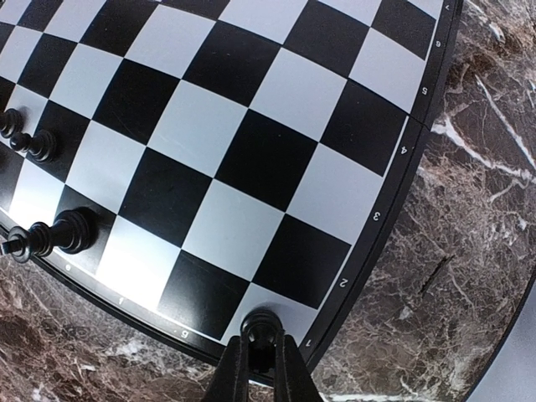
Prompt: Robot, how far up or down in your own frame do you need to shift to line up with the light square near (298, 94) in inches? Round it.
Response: 3 up

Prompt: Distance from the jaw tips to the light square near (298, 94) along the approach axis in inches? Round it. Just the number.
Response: 2

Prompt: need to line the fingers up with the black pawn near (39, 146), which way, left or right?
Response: left

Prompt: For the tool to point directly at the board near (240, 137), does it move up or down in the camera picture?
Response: up

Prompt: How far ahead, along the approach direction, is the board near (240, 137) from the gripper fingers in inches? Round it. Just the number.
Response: 2

